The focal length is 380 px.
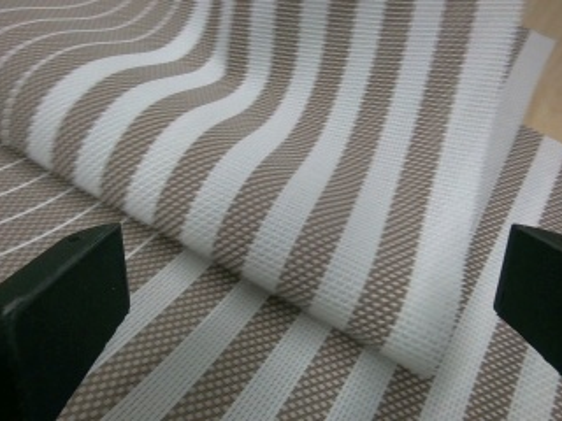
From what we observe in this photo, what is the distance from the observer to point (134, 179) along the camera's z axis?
0.133 meters

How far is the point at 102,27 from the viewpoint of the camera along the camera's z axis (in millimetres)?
192

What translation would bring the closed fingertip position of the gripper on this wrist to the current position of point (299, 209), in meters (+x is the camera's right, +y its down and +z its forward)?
(-0.003, -0.008, -0.001)

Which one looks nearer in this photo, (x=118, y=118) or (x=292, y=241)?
(x=292, y=241)

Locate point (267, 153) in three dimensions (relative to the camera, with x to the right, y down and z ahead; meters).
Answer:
(-0.005, -0.020, 0.136)

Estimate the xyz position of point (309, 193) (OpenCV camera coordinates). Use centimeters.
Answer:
(0.9, -0.5, 12.0)

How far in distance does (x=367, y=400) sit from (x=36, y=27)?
0.206 metres

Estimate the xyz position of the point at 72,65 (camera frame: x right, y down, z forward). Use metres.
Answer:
(-0.085, -0.059, 0.155)

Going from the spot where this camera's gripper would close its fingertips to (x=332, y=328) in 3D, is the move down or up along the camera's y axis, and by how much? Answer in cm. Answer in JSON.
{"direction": "down", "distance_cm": 3.2}

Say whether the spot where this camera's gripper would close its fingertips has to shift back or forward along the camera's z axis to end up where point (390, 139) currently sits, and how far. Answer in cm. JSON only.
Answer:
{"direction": "forward", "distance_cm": 3.6}

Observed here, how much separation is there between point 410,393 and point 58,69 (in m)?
0.177

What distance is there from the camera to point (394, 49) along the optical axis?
158 millimetres

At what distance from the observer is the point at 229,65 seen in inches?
7.28

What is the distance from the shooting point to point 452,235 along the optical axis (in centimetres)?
11.4

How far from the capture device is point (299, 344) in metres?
0.124

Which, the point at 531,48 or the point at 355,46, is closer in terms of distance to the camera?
the point at 355,46

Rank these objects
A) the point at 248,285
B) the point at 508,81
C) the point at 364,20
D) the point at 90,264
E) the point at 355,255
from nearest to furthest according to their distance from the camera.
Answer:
the point at 90,264 → the point at 355,255 → the point at 248,285 → the point at 364,20 → the point at 508,81

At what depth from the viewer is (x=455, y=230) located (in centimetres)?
11.6

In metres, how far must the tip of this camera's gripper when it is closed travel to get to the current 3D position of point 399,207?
0.032

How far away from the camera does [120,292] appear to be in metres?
0.081

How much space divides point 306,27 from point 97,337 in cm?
15.0

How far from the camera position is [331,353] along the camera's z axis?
0.405ft

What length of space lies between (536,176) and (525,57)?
0.085m

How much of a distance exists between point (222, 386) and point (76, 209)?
0.086 meters

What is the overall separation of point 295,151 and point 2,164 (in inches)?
4.76

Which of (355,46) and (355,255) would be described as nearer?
(355,255)

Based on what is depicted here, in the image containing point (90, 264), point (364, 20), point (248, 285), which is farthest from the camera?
point (364, 20)
